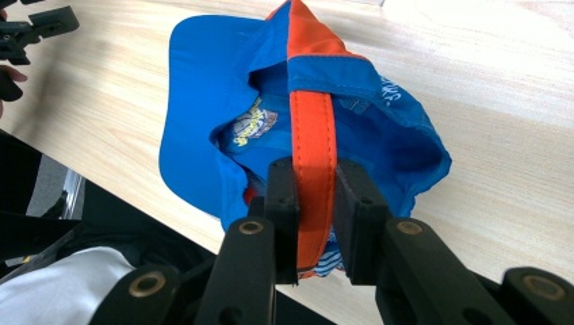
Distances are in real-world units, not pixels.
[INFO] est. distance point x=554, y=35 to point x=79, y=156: 464 mm
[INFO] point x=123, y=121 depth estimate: 331 mm
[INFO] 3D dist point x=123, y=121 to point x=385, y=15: 288 mm
